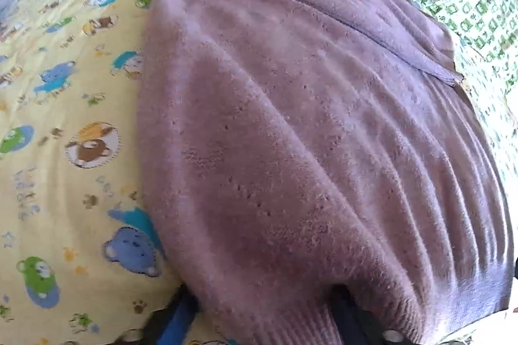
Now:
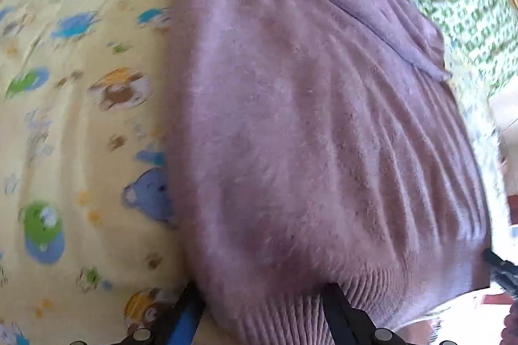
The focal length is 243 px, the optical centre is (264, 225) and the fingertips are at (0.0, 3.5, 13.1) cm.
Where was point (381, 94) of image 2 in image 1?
[382, 106]
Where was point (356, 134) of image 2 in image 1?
[345, 159]
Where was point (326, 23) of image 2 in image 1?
[314, 36]
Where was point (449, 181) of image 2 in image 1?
[465, 196]
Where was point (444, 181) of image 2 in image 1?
[459, 197]
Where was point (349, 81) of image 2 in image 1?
[338, 98]
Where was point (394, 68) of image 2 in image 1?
[398, 76]
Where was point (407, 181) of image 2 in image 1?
[415, 203]
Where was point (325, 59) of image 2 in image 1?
[309, 77]
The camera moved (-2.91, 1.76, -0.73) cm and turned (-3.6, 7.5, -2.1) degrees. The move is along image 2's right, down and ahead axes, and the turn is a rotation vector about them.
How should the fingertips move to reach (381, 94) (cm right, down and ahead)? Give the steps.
Same point in image 1: (382, 106)
Lens distortion: too large to triangulate
Estimated depth ≈ 17.7 cm
Right of the camera ≈ 10.6 cm
Down from the camera ≈ -11.9 cm
From the fingertips = (right, down, depth) − fingertips = (10.6, -11.9, 17.7) − (0.0, 3.5, 13.1) = (10.6, -15.4, 4.6) cm
Is that point where the fingertips would close? no
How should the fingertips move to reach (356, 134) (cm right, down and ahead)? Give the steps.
Same point in image 1: (345, 159)
Lens distortion: too large to triangulate
Estimated depth ≈ 14.5 cm
Right of the camera ≈ 6.1 cm
Down from the camera ≈ -6.1 cm
From the fingertips = (right, down, depth) − fingertips = (6.1, -6.1, 14.5) − (0.0, 3.5, 13.1) = (6.1, -9.6, 1.4) cm
Is that point where the fingertips would close? no
